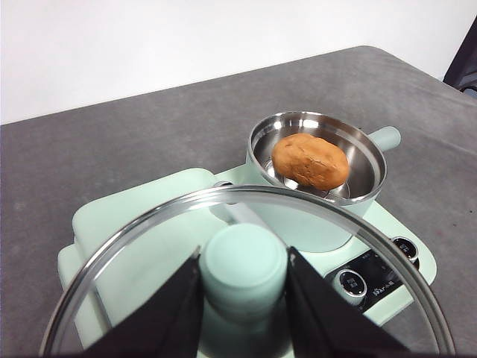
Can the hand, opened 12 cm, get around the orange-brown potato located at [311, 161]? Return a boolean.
True
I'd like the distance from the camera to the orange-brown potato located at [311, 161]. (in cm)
38.3 cm
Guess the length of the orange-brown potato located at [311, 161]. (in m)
0.092 m
